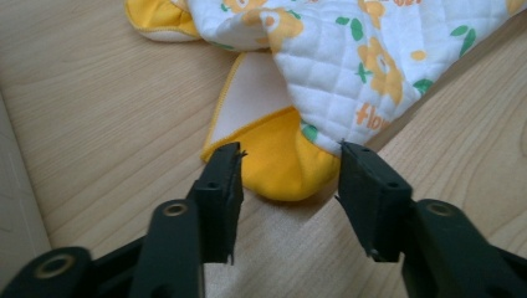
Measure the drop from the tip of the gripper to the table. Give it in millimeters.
16 millimetres.

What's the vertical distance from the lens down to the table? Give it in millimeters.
120 millimetres.

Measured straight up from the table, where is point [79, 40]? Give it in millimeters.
0 millimetres.

